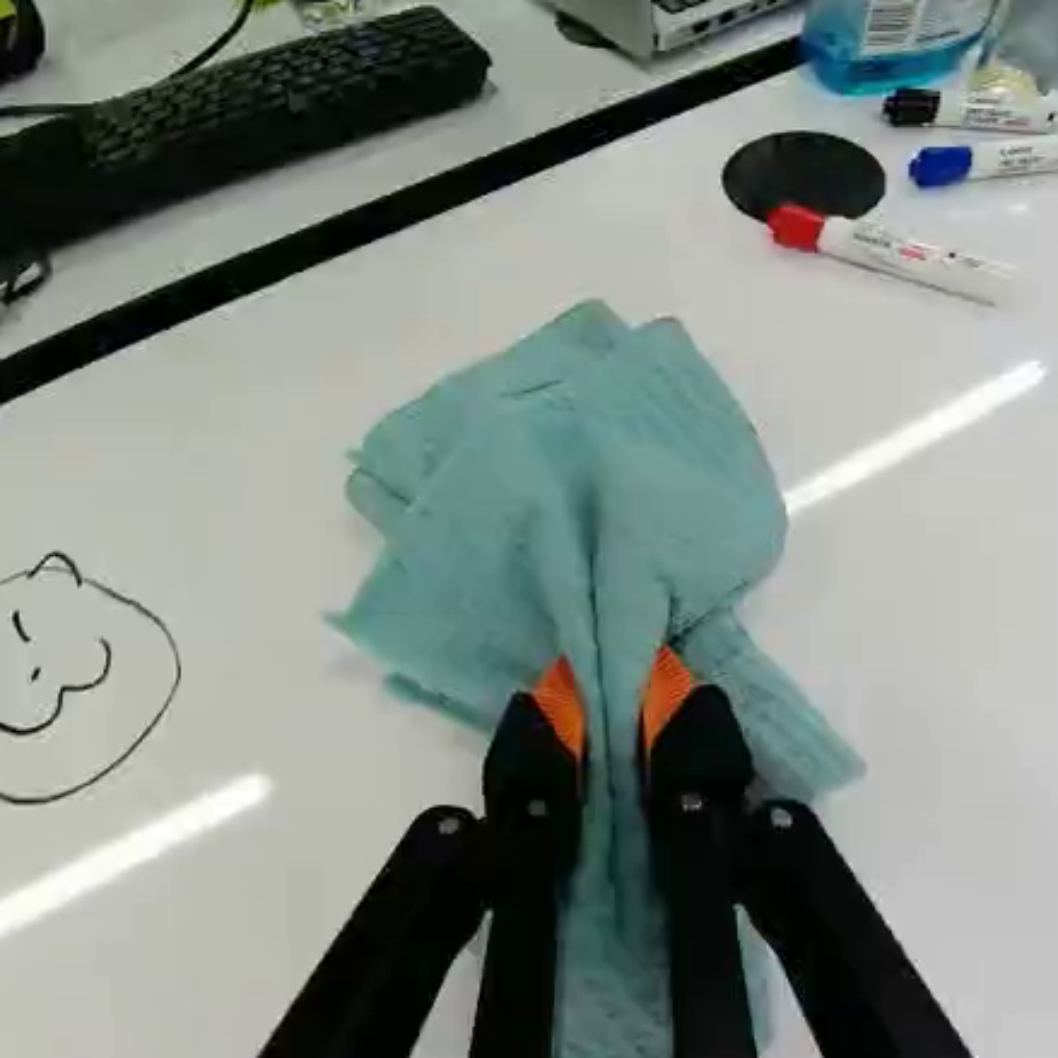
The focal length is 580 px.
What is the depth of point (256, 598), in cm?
23.5
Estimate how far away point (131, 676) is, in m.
0.224
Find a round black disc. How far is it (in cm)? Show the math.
Pixel: (815, 169)
Opposite edges: (723, 178), (882, 174)
Size in the image = sqrt((882 - 723)**2 + (178 - 174)**2) = 159 px
Actual size ~ 8.9 cm
Depth = focal length * actual size / size in the image = 580 * 8.9 / 159 = 32.5 cm
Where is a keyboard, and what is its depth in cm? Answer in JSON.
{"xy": [215, 114], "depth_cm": 33.3}
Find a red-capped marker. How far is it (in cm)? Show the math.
Pixel: (863, 242)
Opposite edges: (770, 218), (1009, 285)
Size in the image = sqrt((1009 - 770)**2 + (285 - 218)**2) = 248 px
Actual size ~ 11.9 cm
Depth = focal length * actual size / size in the image = 580 * 11.9 / 248 = 27.8 cm
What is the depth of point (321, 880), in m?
0.190
